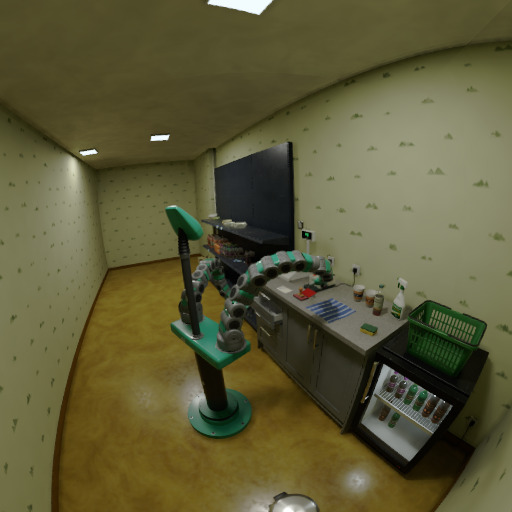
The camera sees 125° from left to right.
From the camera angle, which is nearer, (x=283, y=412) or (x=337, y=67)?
(x=337, y=67)

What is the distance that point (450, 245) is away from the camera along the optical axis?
3.568 ft

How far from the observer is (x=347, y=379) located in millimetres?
1285

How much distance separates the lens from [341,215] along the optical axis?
1922mm

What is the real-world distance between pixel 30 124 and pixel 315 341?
3.289 metres

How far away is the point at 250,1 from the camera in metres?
0.624

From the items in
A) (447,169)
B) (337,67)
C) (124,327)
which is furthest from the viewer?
(124,327)

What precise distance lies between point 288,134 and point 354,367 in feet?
7.669

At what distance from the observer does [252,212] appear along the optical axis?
10.947 feet

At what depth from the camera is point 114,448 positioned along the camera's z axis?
1.137m

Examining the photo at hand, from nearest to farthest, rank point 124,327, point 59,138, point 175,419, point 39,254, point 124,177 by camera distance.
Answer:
1. point 175,419
2. point 39,254
3. point 59,138
4. point 124,327
5. point 124,177

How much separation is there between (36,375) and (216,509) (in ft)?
5.530

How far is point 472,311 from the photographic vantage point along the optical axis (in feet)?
3.166

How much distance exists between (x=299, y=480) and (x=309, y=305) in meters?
1.283

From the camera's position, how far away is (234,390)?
73.33 inches

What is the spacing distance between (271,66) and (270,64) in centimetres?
3.4

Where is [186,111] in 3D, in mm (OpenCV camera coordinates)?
(-792, -1646, 2231)

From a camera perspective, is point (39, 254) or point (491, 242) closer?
point (491, 242)

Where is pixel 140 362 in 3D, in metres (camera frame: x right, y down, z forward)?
(-1.303, 1.201, 2.227)

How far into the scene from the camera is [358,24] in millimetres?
745

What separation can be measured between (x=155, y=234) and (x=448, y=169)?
20.359 ft

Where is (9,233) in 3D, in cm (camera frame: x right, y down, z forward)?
(-199.8, -18.2, 112.7)

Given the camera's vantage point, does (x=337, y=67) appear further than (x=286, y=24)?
Yes
